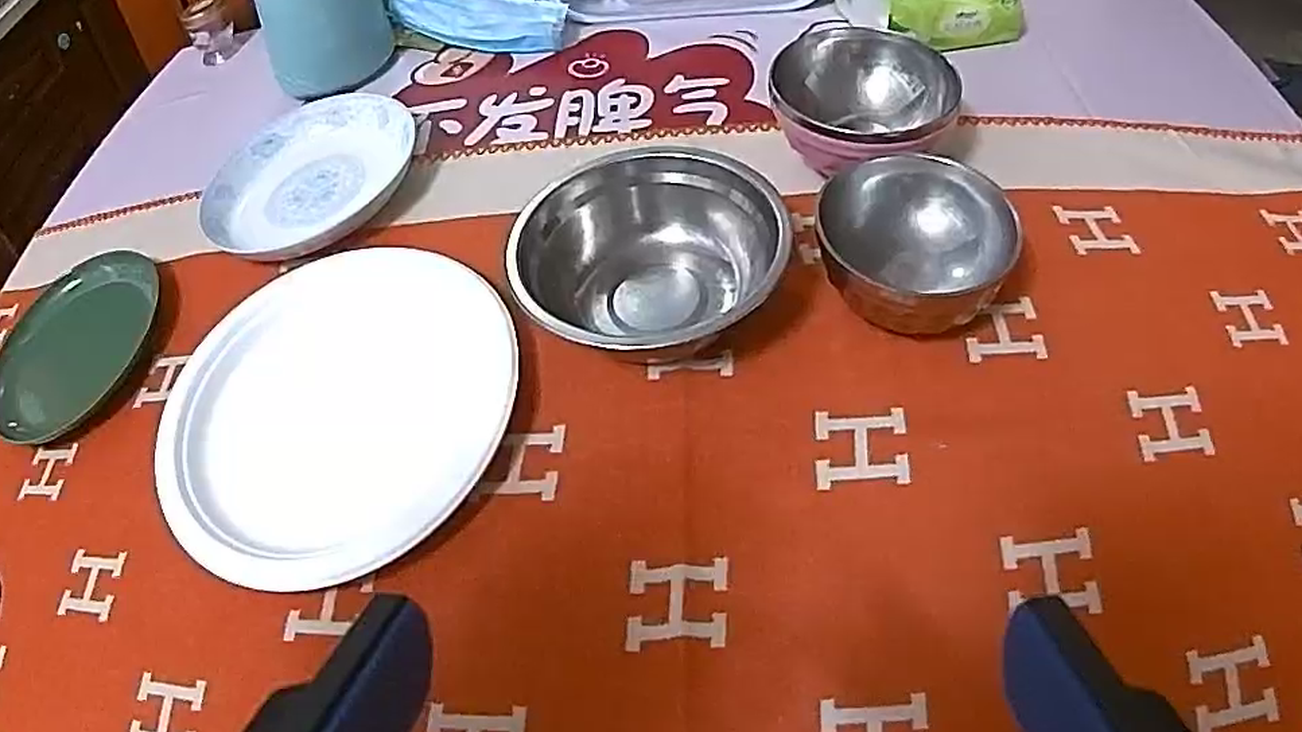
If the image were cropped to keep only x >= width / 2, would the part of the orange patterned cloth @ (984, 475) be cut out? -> no
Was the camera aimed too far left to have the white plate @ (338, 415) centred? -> no
